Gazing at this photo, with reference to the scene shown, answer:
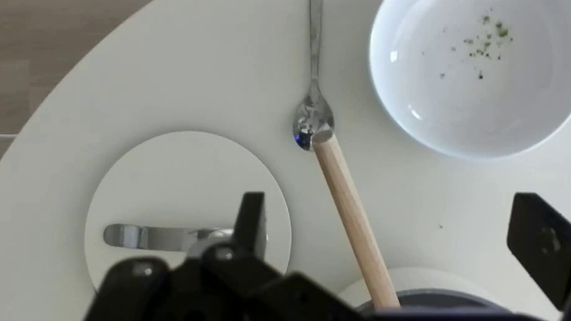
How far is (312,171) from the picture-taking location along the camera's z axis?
0.440 meters

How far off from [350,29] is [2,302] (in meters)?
0.452

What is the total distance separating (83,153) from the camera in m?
0.475

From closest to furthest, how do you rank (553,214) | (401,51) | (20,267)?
(553,214) < (401,51) < (20,267)

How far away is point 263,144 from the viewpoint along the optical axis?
0.447 m

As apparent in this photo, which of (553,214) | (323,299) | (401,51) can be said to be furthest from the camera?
(401,51)

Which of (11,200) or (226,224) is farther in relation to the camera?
(11,200)

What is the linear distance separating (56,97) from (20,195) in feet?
0.358

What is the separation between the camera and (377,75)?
0.389 metres

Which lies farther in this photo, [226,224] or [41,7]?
[41,7]

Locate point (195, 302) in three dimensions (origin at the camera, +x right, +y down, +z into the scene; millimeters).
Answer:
(-22, 35, 113)

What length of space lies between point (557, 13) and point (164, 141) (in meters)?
0.371

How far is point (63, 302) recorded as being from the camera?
0.471 metres

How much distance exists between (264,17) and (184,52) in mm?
89

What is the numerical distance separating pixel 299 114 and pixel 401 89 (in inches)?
3.85

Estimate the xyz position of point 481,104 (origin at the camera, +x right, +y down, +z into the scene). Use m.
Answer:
(0.181, -0.051, 0.411)

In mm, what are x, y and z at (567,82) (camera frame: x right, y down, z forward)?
(235, -65, 370)

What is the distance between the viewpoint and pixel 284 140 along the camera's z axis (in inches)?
17.50

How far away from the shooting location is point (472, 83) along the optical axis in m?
0.414

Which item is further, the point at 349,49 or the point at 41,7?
the point at 41,7

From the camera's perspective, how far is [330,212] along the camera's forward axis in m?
0.436

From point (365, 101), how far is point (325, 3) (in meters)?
0.105

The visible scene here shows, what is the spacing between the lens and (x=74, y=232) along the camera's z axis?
0.473 m
